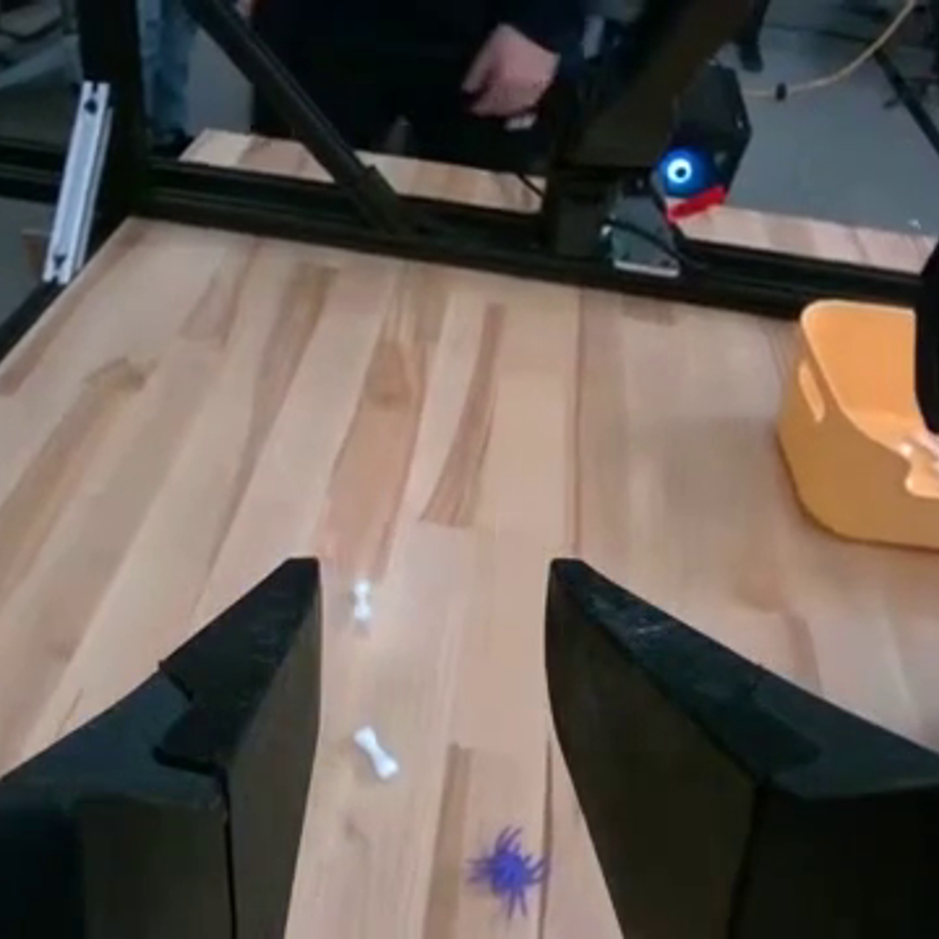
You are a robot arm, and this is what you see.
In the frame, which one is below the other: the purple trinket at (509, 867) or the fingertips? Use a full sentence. The purple trinket at (509, 867) appears below the fingertips in the frame.
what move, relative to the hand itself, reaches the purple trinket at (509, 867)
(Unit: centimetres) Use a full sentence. The three-part move needed to put the fingertips on the purple trinket at (509, 867) is 4.4 cm right, 21.1 cm down and 16.1 cm forward.
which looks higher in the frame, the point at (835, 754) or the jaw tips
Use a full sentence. The jaw tips are higher in the frame.
